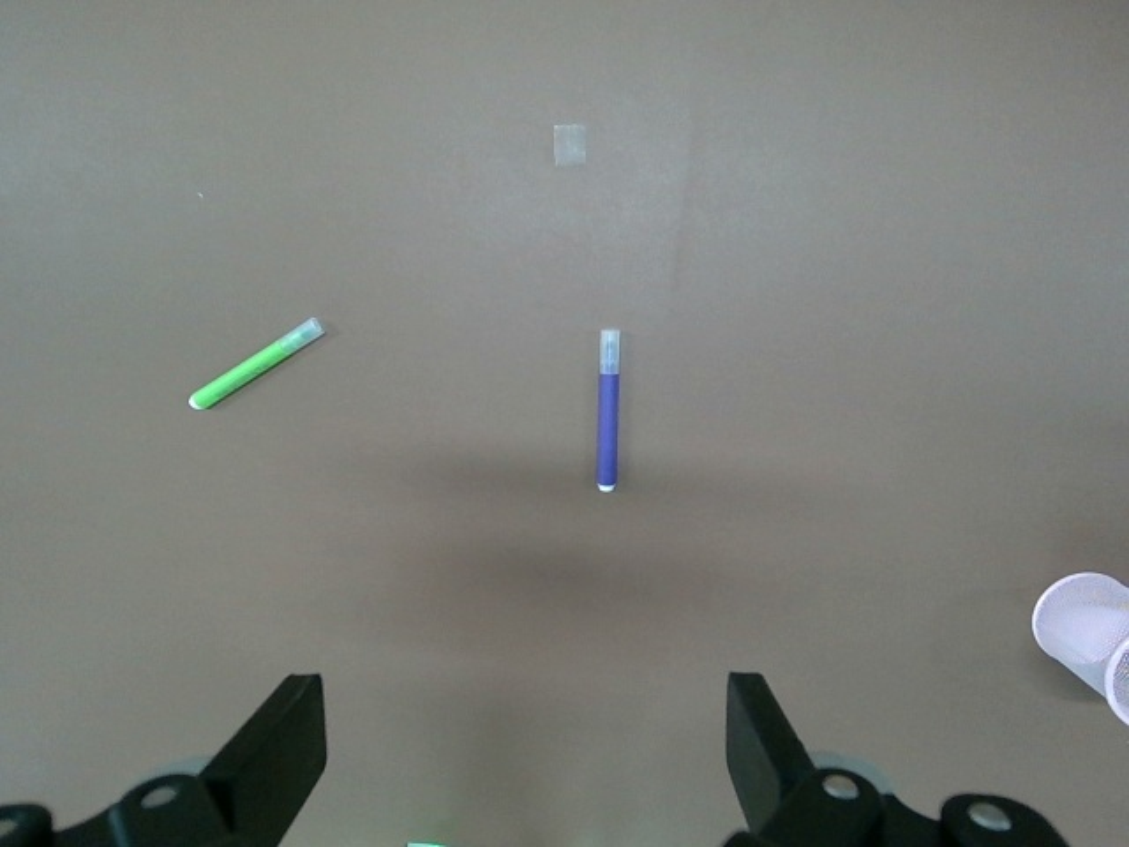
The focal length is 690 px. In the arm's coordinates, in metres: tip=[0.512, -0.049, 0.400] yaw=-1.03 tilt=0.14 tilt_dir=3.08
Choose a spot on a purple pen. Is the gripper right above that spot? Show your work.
Purple pen: at (609, 336)
Spot straight below the gripper: (596, 406)
Offset right in the picture ≈ 0.011 m
Offset up in the picture ≈ 0.057 m
Picture right, in the arm's axes = (cos(yaw), sin(yaw)) = (cos(-1.03), sin(-1.03)) = (0.515, -0.857)
Picture up, in the arm's axes = (-sin(yaw), cos(yaw)) = (0.857, 0.515)
Move = offset right × picture right + offset up × picture up = 0.011 × (0.515, -0.857) + 0.057 × (0.857, 0.515) = (0.055, 0.020) m
Target = tip + move = (0.512, -0.049) + (0.055, 0.020) = (0.567, -0.029) m
Distance to move = √(0.055² + 0.020²) = 0.059 m
Lined up (within 0.02 m)? 0.059 ≥ 0.02, so no
